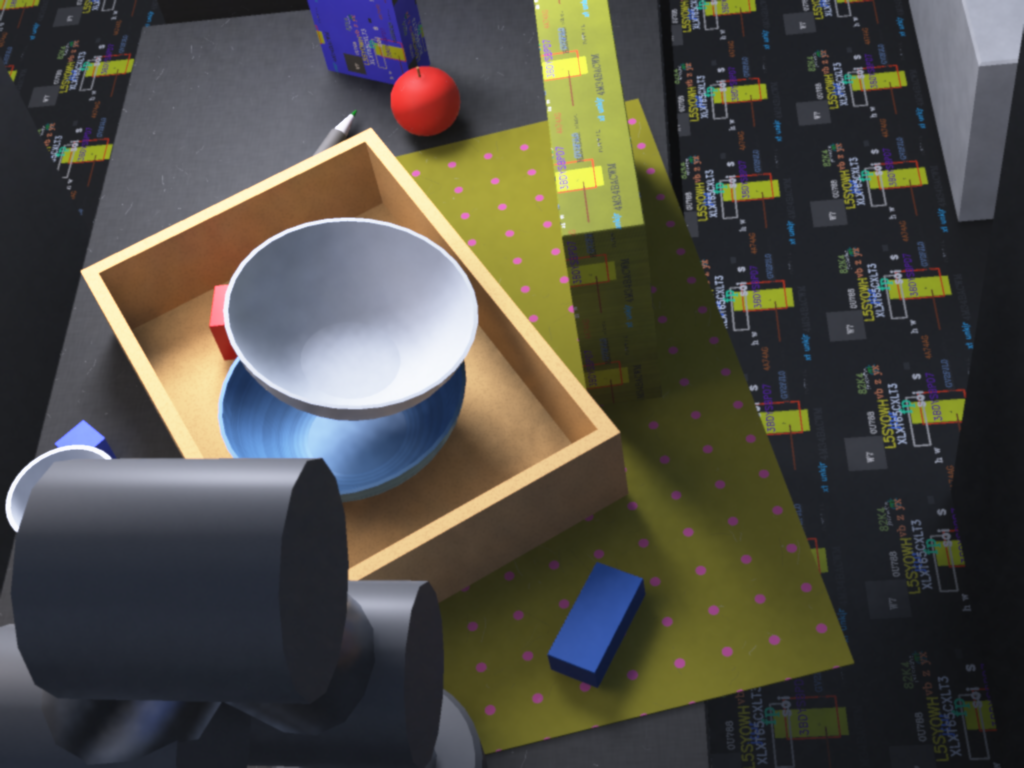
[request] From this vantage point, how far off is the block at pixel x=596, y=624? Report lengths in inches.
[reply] Approx. 40.1 in
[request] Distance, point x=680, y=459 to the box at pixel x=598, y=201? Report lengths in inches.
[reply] Approx. 8.2 in
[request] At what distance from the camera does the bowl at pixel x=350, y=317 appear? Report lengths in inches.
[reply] Approx. 45.8 in
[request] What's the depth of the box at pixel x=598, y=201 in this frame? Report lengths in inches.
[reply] Approx. 40.3 in
